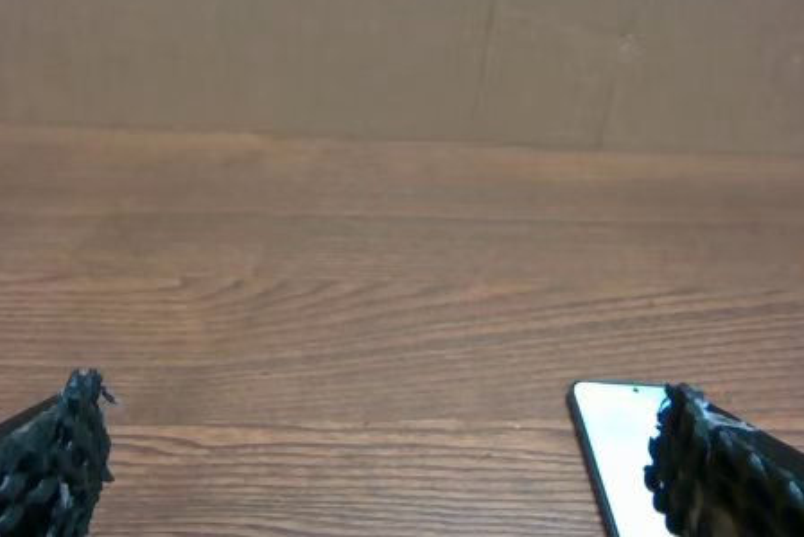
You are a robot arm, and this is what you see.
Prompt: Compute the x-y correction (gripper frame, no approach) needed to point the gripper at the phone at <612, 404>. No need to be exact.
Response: right by 5 inches, down by 6 inches

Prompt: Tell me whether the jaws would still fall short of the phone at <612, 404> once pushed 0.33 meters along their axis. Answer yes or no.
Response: no

